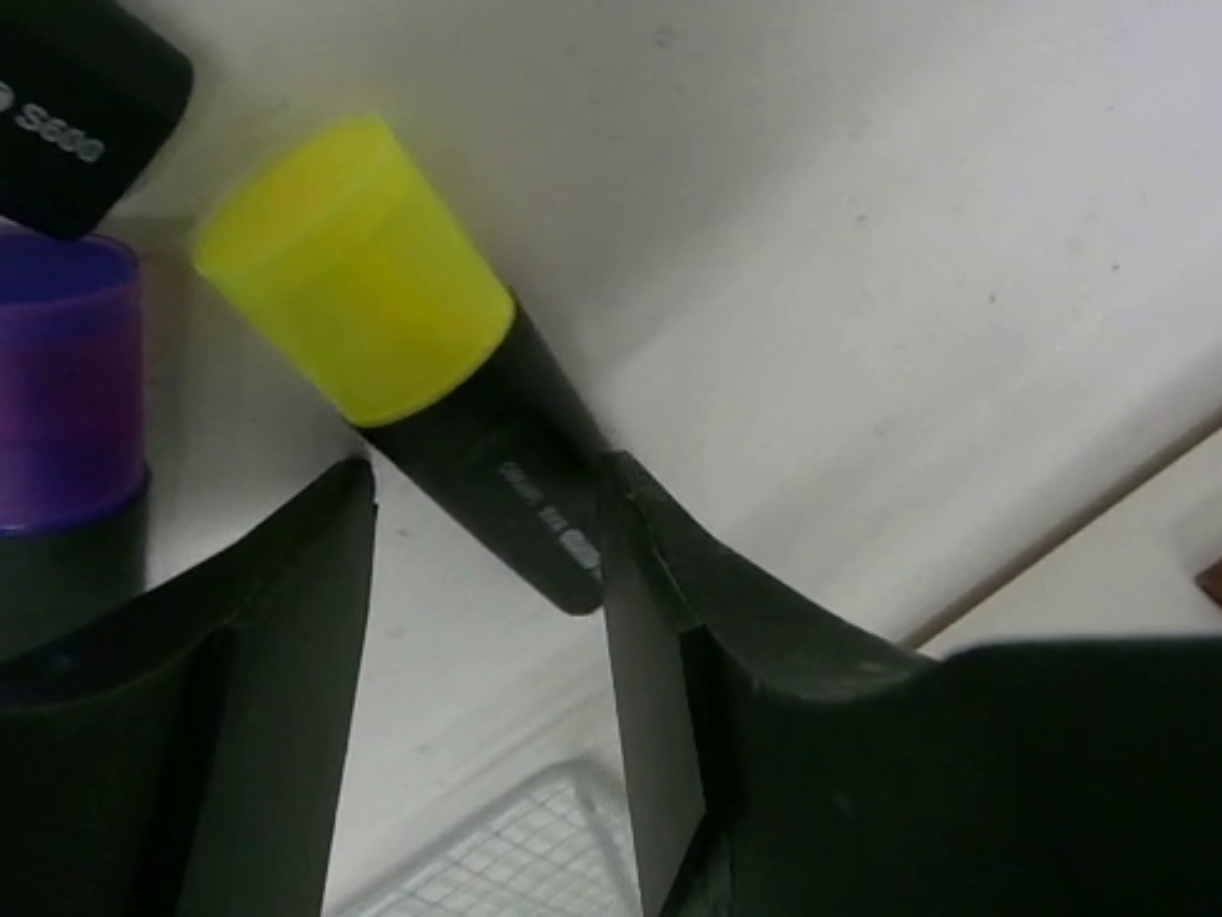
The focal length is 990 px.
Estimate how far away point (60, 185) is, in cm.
9.4
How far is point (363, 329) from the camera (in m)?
0.112
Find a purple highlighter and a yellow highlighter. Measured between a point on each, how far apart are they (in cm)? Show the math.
Purple highlighter: pixel (8, 331), depth ≈ 9.8 cm
Yellow highlighter: pixel (341, 257), depth ≈ 10.5 cm
Gap across the image ≈ 3.3 cm
Depth gap = 10.5 - 9.8 = 0.7 cm
Total distance = √(gap across the image² + depth gap²) = √(3.3² + 0.7²) = 3.4 cm
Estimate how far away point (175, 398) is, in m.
0.128
